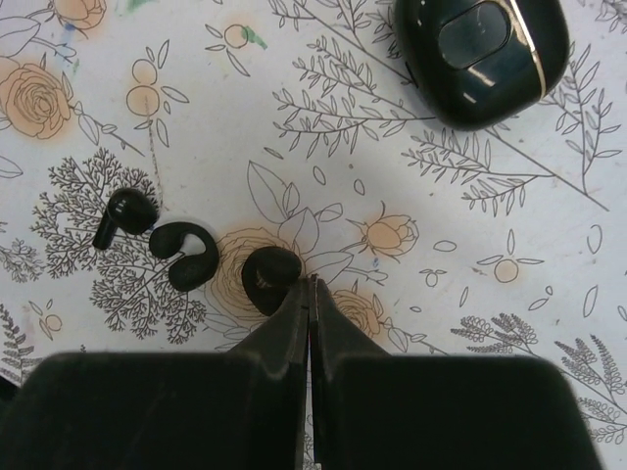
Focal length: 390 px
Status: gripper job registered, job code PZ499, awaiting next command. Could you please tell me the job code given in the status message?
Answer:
PZ499
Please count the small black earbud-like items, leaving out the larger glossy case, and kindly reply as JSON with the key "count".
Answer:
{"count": 3}
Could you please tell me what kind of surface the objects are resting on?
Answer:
A pale surface with floral line drawings
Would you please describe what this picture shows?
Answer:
A dark gripper reaches over a pale surface printed with flowers and leaves, where small black earbud-like items lie near a glossy dark case.
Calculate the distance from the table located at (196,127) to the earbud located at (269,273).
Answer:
6.1 cm
